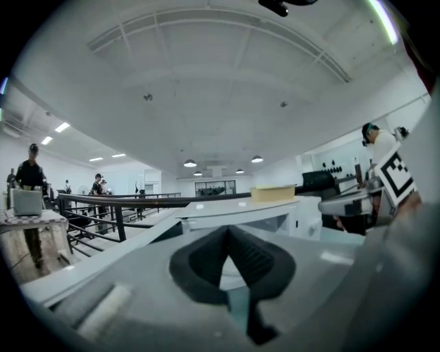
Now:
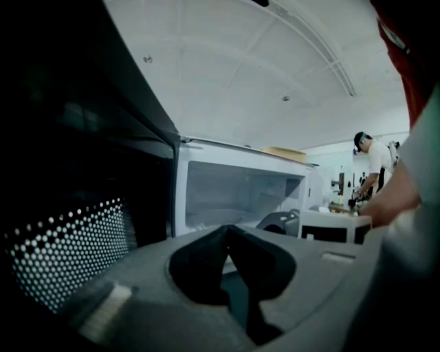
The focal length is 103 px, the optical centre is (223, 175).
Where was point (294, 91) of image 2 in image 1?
[290, 93]
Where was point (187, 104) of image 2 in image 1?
[192, 129]
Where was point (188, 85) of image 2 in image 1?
[190, 112]
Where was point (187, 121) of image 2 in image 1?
[196, 144]
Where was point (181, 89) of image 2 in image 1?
[184, 117]
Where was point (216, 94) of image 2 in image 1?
[217, 115]
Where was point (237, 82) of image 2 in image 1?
[233, 99]
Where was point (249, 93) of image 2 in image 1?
[247, 107]
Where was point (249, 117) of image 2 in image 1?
[253, 129]
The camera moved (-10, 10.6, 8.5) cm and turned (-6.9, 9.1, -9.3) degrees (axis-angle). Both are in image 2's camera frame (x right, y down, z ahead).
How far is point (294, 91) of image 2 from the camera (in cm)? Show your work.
Match in image 1: (290, 93)
Lens distortion: too large to triangulate
Depth by eye ≈ 203.9 cm
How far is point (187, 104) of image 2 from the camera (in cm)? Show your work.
Match in image 1: (192, 129)
Lens distortion: too large to triangulate
Depth by eye ≈ 280.9 cm
